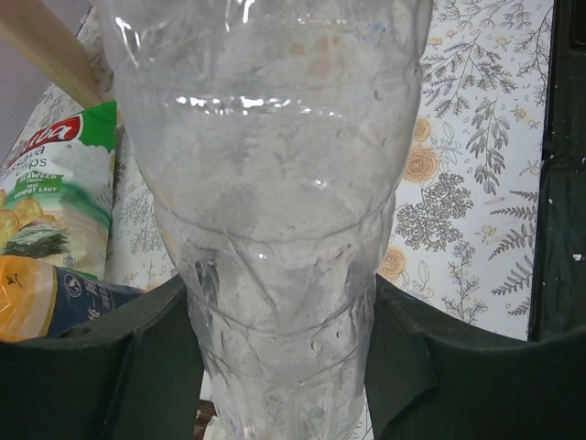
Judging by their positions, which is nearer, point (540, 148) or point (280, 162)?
point (280, 162)

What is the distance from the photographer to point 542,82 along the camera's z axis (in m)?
0.355

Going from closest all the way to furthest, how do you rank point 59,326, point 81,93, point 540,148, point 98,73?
point 59,326 → point 540,148 → point 81,93 → point 98,73

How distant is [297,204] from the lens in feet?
0.251

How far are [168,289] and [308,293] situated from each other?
44 mm

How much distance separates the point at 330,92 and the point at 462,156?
1.068 feet

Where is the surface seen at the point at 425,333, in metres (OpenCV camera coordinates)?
(0.029, 0.023, 0.074)

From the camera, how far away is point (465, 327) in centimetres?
7.8

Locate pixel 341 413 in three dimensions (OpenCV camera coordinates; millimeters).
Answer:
(17, 59, 111)

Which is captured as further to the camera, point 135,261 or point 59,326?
point 135,261

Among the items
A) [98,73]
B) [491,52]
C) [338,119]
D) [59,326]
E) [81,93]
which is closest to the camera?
[338,119]

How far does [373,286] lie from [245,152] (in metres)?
0.055

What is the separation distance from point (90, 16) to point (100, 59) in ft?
0.417

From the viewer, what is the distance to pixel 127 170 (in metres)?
0.465

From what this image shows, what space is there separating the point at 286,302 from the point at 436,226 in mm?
285

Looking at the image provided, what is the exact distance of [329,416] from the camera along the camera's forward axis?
0.108 metres

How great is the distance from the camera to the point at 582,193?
1.016 feet

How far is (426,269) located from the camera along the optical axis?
0.320 m

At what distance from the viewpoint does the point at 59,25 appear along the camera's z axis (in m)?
0.543

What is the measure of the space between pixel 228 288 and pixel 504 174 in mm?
336

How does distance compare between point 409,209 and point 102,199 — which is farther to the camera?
point 102,199

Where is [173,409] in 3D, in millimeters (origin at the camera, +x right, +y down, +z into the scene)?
(-29, 48, 93)

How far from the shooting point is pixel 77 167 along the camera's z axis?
39.2 cm
